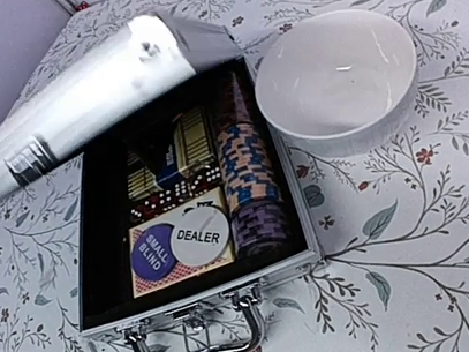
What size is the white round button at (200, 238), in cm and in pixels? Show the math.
Physical span: about 4.5 cm
Edges: (200, 207), (200, 266)
Apparent span = 266 - 207 = 59 px
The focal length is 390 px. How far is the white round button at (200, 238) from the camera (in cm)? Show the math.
Depth = focal length * physical span / apparent span = 390 * 4.5 / 59 = 29.7 cm
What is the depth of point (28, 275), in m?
0.45
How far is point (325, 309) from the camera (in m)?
0.24
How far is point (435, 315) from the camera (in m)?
0.20
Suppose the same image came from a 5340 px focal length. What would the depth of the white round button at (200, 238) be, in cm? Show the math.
Depth = focal length * physical span / apparent span = 5340 * 4.5 / 59 = 407.3 cm
